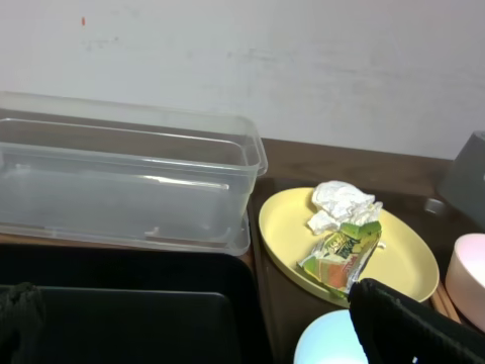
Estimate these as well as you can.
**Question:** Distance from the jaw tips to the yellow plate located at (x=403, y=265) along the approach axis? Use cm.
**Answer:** Something like 20.8 cm.

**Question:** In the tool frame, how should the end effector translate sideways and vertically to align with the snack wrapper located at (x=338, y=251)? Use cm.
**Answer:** The sideways and vertical offset from the gripper's axis to the snack wrapper located at (x=338, y=251) is 15.3 cm to the right and 14.6 cm down.

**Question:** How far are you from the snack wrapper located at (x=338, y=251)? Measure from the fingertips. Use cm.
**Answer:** I'd put it at 29.8 cm.

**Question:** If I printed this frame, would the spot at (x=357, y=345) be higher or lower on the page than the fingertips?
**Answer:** The spot at (x=357, y=345) is lower in the frame.

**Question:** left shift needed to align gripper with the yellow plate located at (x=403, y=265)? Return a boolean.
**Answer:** False

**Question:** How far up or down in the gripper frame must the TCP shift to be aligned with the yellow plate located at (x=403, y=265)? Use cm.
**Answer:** The up/down move of the end effector in its own frame that lines it up with the yellow plate located at (x=403, y=265) is 16.4 cm down.

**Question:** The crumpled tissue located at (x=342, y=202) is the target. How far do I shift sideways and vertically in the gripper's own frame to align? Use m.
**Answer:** You'd move 0.177 m to the right and 0.122 m down.

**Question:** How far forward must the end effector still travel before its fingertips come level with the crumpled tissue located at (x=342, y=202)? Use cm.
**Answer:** Around 27.2 cm forward.

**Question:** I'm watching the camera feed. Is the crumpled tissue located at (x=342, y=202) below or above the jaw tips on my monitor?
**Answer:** The crumpled tissue located at (x=342, y=202) appears above the jaw tips in the photo.

